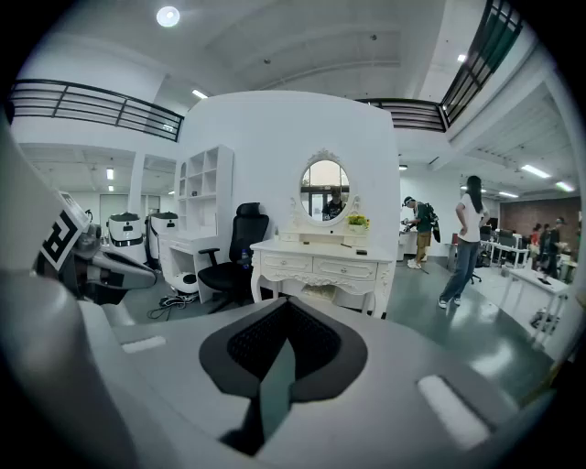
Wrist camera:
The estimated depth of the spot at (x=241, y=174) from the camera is 1.60 m.
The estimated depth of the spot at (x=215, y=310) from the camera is 1.16 m.
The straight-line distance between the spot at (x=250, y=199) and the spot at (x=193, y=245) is 0.80 m.
